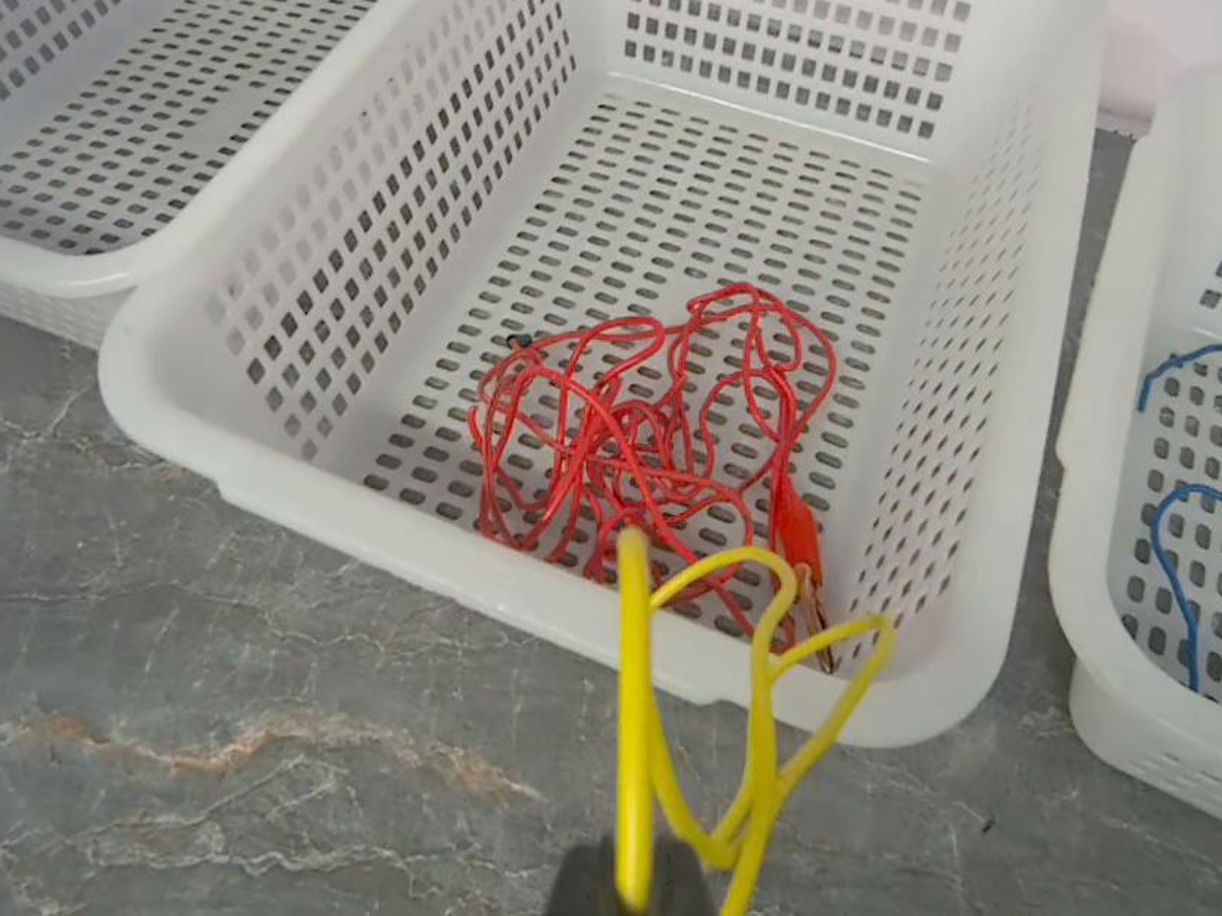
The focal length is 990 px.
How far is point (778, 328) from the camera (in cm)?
42.4
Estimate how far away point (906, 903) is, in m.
0.299
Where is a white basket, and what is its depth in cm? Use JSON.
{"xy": [708, 72], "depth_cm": 50.5}
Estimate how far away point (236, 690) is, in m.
0.337
